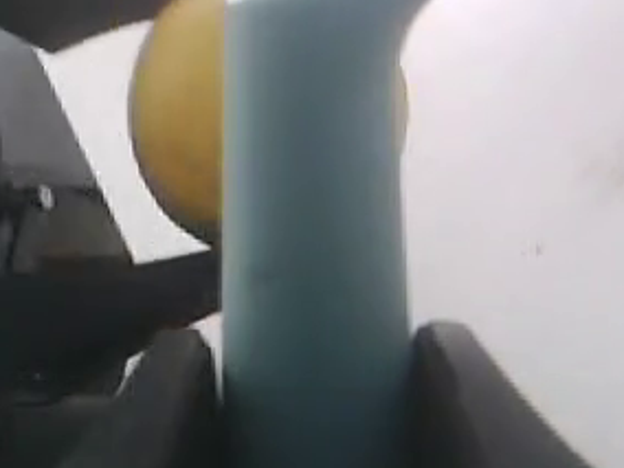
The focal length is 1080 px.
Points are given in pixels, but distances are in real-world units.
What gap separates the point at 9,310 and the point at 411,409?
13.2 cm

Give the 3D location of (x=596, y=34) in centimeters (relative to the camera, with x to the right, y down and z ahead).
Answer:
(10.3, -7.2, 39.0)

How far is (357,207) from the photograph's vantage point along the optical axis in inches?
4.10

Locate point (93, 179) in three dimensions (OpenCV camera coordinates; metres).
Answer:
(-0.165, -0.041, 0.812)

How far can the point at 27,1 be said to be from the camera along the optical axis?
22.4 centimetres

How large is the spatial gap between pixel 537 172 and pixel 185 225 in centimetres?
22.2

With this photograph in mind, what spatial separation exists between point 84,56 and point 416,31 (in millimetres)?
417

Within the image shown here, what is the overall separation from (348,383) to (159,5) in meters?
0.146

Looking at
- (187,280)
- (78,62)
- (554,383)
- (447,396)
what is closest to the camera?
(447,396)

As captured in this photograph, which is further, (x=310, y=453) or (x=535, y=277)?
(x=535, y=277)

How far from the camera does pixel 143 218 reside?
0.682 metres

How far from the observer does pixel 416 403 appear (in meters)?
0.104

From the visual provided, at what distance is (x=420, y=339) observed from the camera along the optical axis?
4.46 inches

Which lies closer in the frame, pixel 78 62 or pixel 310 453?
pixel 310 453

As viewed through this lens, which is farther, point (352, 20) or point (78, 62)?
point (78, 62)

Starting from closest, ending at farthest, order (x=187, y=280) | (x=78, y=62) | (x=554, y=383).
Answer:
(x=187, y=280) → (x=554, y=383) → (x=78, y=62)

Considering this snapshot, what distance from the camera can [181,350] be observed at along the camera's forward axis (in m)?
0.109

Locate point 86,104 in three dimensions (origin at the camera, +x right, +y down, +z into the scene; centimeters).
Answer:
(-16.9, -9.7, 80.3)

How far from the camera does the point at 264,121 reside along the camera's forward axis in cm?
10.4

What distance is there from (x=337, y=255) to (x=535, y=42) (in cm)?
33.2

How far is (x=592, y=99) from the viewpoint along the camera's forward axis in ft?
1.265

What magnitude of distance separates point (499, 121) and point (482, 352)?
323 mm

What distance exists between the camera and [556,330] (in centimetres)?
38.1
